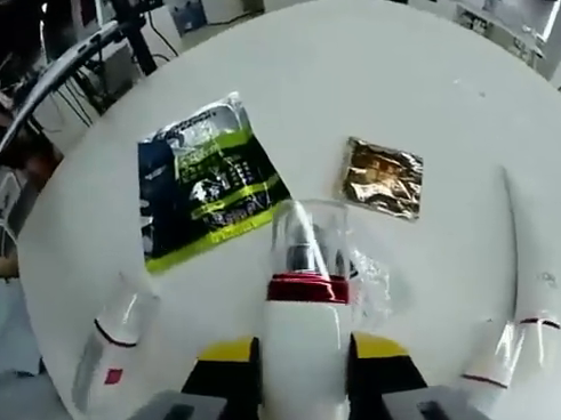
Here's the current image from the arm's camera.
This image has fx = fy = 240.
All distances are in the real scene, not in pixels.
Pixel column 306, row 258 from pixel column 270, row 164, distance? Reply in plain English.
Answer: That's roughly 10.6cm.
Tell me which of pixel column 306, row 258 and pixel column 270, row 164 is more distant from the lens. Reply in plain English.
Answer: Pixel column 270, row 164 is further.
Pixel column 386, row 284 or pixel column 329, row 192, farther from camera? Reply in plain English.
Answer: Pixel column 329, row 192 is the farther one.
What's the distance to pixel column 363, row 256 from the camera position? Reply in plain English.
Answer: I'd say 14.3cm.
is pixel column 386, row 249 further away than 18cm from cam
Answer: no
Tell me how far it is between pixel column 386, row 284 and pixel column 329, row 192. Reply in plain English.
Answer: That's roughly 7.5cm.
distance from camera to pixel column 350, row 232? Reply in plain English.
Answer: That's 15.2cm.
